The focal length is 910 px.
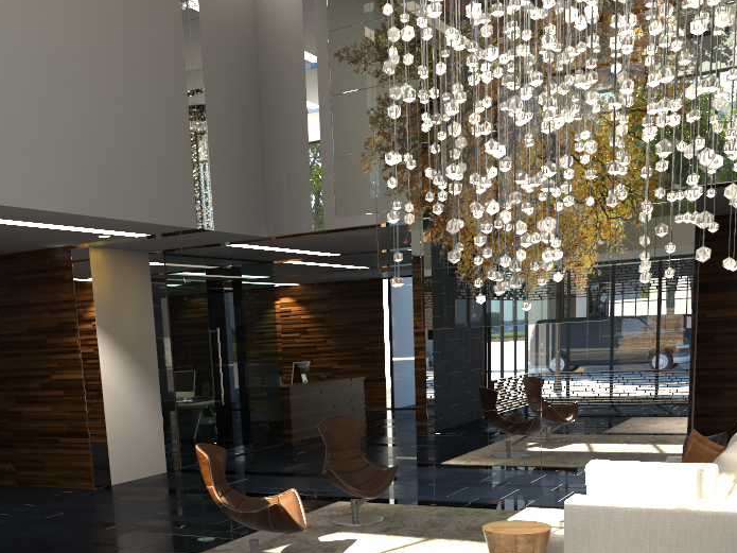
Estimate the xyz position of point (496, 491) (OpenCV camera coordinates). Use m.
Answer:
(1.33, 2.15, 9.27)

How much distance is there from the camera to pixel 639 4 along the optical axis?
27.8ft

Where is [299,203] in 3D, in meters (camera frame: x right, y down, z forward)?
(-0.79, -0.79, 10.90)

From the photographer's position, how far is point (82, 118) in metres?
8.52

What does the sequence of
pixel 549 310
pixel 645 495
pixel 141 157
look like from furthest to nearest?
pixel 141 157 > pixel 549 310 > pixel 645 495

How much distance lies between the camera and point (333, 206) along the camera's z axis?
422 inches

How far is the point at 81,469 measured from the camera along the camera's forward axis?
10562mm

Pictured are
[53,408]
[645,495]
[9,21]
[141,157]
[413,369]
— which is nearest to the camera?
[645,495]

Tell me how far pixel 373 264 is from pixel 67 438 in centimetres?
714

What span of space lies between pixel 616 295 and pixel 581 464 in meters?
1.67

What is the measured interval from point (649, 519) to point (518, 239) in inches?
167

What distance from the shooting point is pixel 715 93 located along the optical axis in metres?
3.05

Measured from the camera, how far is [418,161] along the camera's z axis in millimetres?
9269

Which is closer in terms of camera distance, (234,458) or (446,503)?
(446,503)

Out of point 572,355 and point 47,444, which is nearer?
point 572,355

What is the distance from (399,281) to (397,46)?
6368mm

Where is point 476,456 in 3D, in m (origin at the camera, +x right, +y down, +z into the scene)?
(1.18, 1.89, 9.83)

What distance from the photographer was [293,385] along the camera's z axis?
49.0ft

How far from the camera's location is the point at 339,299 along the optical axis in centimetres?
2059

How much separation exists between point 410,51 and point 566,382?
136 inches

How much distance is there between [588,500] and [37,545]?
487cm

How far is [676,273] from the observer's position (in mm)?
9071

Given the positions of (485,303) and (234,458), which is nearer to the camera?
(485,303)
